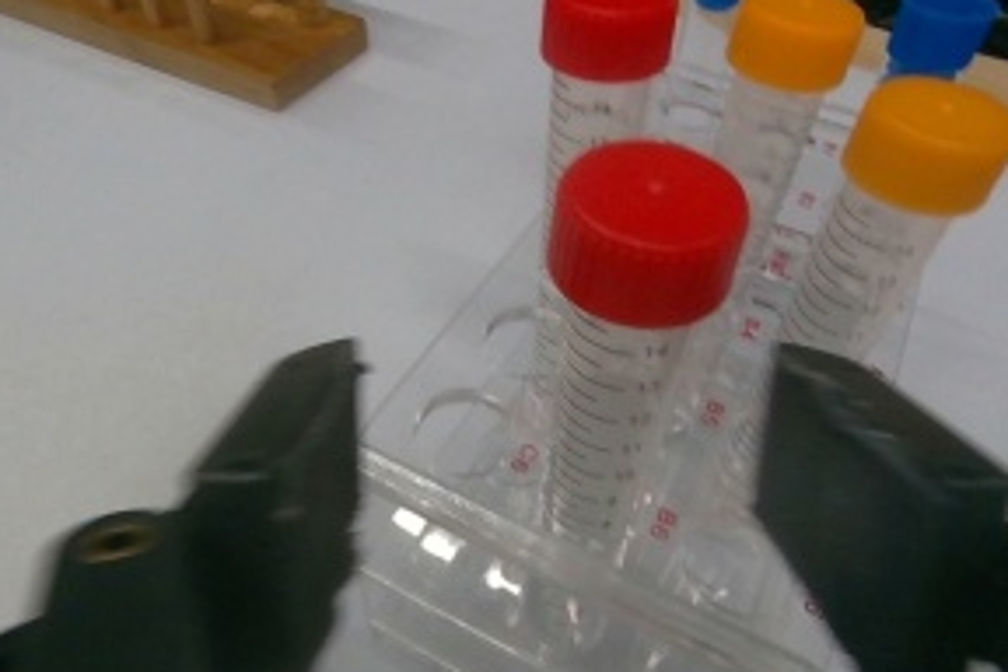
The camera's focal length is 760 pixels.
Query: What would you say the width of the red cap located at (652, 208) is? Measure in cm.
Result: Best guess: 1.9 centimetres.
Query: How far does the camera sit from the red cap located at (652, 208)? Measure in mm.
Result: 78 millimetres.
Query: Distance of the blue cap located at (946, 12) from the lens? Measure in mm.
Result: It's roughly 136 millimetres from the lens.
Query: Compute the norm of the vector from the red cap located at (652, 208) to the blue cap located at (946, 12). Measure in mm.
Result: It comes to 100 millimetres.
